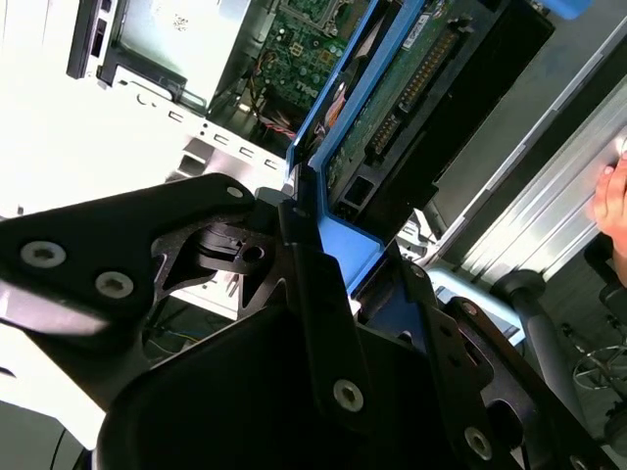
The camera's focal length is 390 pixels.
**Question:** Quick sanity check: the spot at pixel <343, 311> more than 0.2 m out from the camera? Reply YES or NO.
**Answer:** NO.

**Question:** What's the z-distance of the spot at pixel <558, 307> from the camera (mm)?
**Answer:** 1684 mm.

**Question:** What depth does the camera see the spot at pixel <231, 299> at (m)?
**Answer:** 0.62 m.

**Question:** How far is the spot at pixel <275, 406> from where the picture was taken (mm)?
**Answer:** 66 mm.

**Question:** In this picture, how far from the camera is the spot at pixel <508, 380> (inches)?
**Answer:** 4 in.

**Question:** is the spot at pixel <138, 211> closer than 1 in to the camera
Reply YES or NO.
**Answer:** NO.

